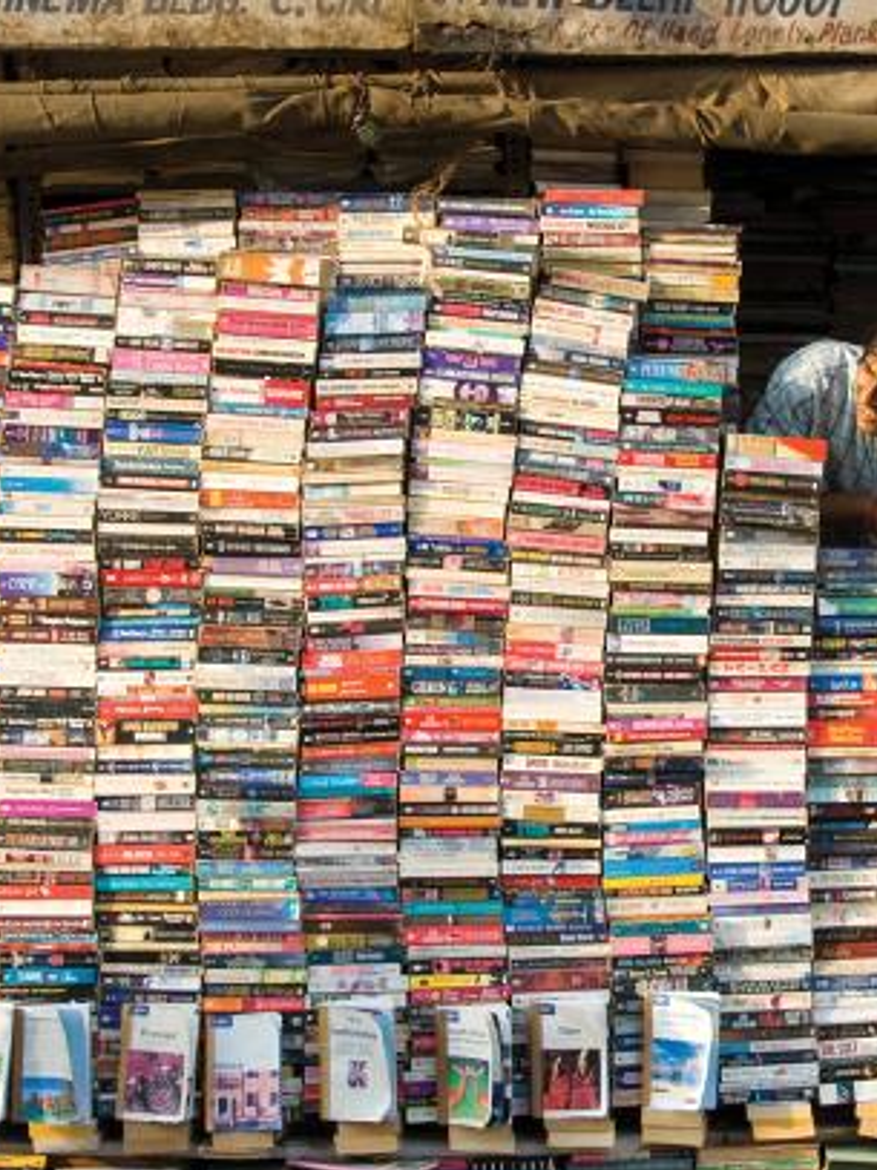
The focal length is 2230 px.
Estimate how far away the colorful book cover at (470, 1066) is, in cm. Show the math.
Edge pixels: (475, 1004), (475, 1129)
True size: about 32.3 cm
Size in the image = 1129 - 1004 = 125 px
Distance = focal length * true size / size in the image = 2230 * 32.3 / 125 = 576.2 cm
